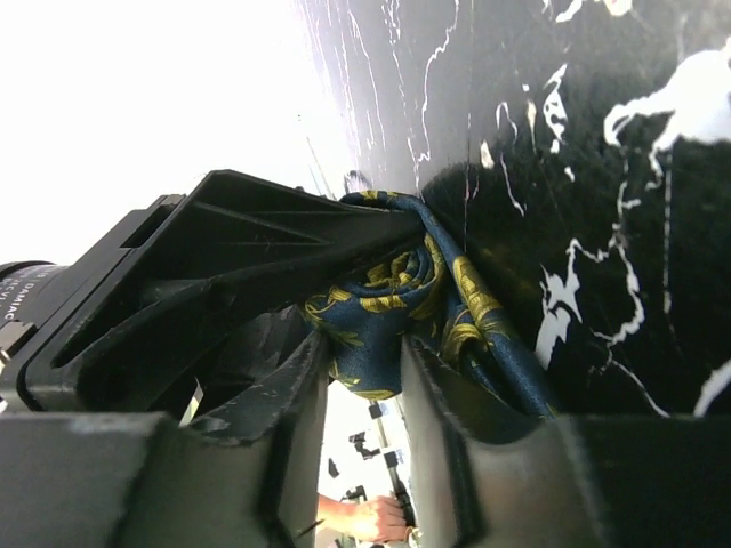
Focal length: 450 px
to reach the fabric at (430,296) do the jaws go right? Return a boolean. True
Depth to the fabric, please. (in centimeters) From the lens, the fabric is about 13.9 cm away.
